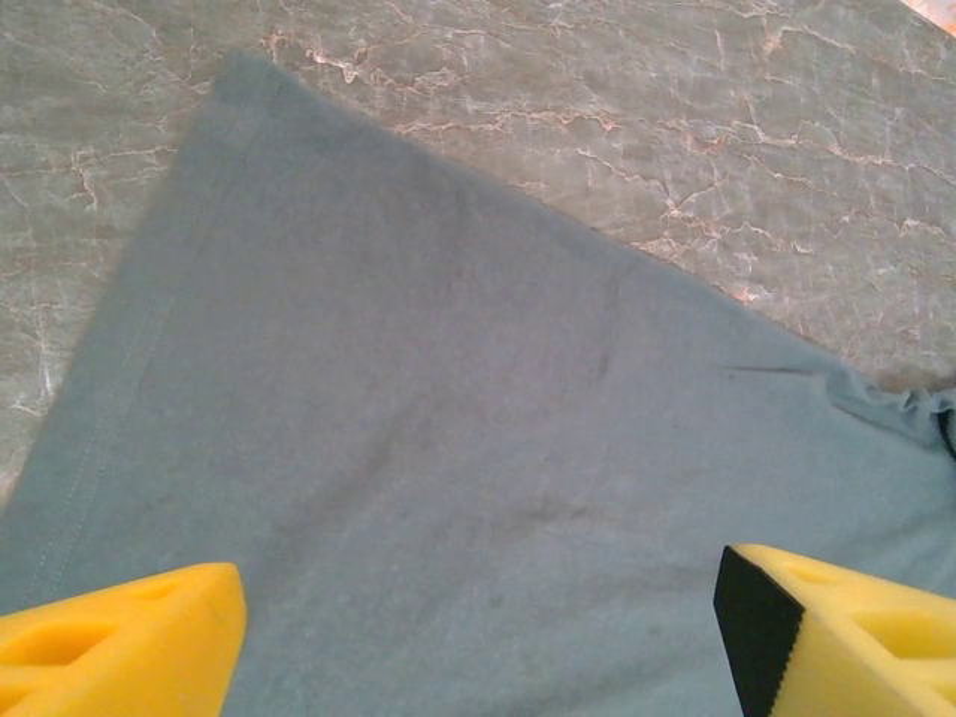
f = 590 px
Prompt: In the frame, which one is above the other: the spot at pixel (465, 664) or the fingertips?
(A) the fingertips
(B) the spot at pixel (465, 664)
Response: A

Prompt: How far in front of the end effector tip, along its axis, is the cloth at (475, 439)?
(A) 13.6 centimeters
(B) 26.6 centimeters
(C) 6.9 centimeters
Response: A

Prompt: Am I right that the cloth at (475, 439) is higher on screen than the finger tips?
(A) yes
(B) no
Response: A

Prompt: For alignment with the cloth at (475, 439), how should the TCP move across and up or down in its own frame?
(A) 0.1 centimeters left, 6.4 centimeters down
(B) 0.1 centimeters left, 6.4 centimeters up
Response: A

